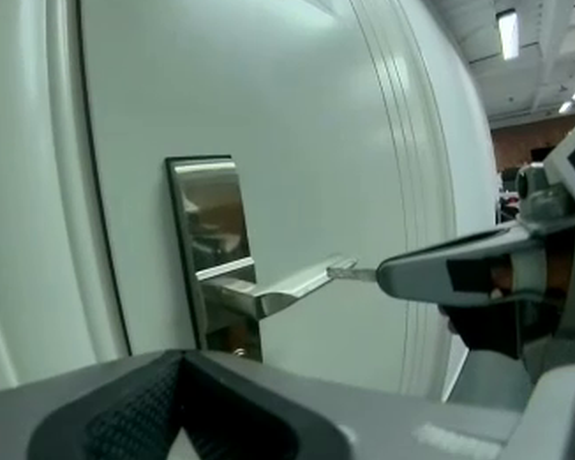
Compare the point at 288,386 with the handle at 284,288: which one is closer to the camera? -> point at 288,386
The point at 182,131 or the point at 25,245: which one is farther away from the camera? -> point at 182,131
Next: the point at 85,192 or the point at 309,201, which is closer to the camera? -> point at 85,192
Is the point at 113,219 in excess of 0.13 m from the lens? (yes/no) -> Yes
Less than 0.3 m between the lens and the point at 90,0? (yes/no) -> Yes
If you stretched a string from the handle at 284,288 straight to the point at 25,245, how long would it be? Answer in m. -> 0.189
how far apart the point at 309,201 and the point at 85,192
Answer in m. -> 0.246
